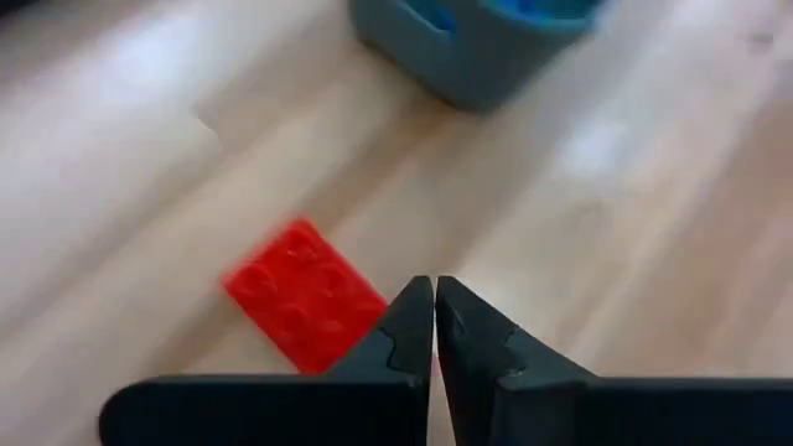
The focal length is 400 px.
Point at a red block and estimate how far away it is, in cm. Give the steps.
Pixel: (310, 301)
Edges: (267, 333), (344, 259)
Apparent size = √((344 − 267)² + (333 − 259)²) = 107 px
Actual size ≈ 3.2 cm
Depth = focal length × actual size ÷ apparent size = 400 × 3.2 ÷ 107 = 12.0 cm
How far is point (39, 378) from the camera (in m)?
0.120
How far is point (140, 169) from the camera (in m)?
0.144
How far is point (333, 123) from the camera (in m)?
0.164
